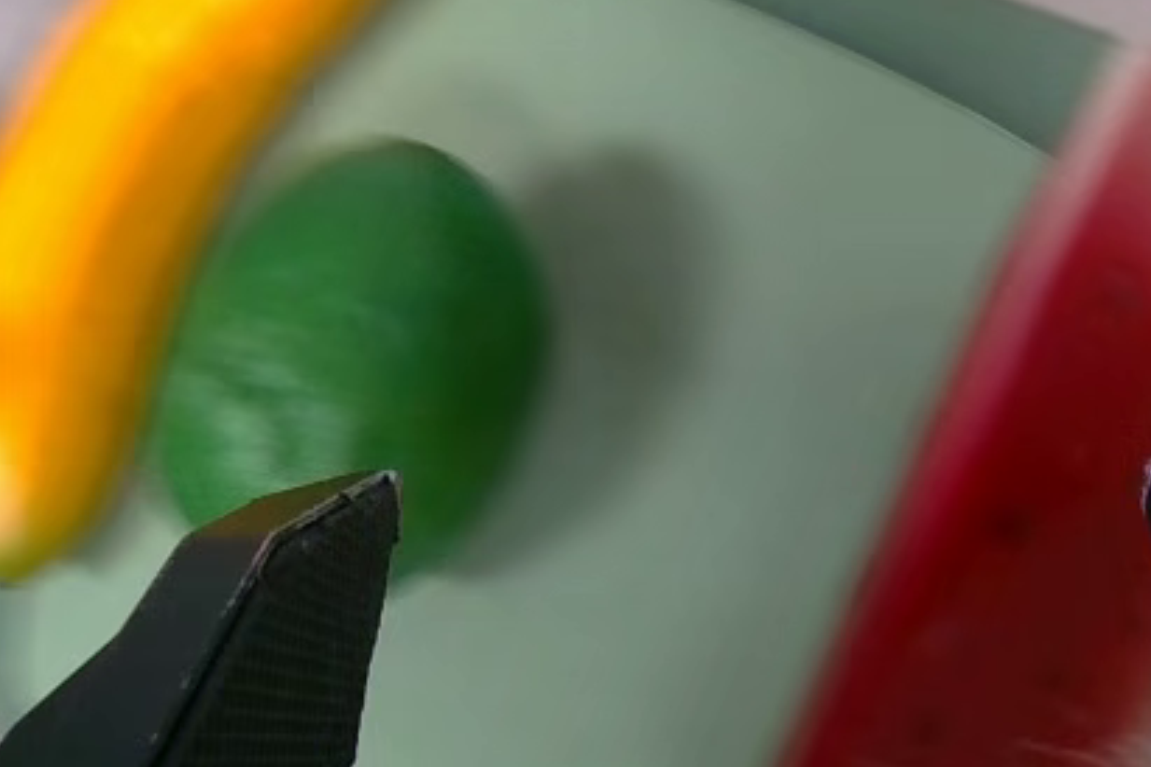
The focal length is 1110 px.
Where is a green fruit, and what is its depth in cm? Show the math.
Pixel: (365, 334)
Opposite edges: (192, 305), (537, 390)
Apparent size = sqrt((537 - 192)^2 + (390 - 305)^2) = 355 px
Real size ≈ 5.5 cm
Distance from the camera = focal length * real size / apparent size = 1110 * 5.5 / 355 = 17.2 cm
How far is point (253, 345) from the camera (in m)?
0.16
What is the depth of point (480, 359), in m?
0.16
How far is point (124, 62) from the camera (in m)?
0.21
